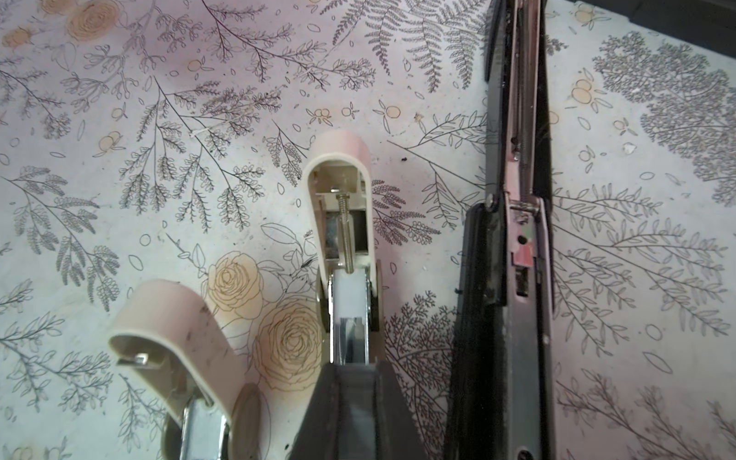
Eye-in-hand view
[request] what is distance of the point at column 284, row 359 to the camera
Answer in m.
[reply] 0.143 metres, roughly.
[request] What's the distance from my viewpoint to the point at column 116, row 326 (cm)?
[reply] Roughly 7.9 centimetres.
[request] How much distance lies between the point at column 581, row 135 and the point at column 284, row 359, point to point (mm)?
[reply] That's roughly 188 millimetres.
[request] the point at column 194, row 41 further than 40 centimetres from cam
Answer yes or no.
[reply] No.
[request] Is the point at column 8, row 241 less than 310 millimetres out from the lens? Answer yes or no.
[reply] Yes.
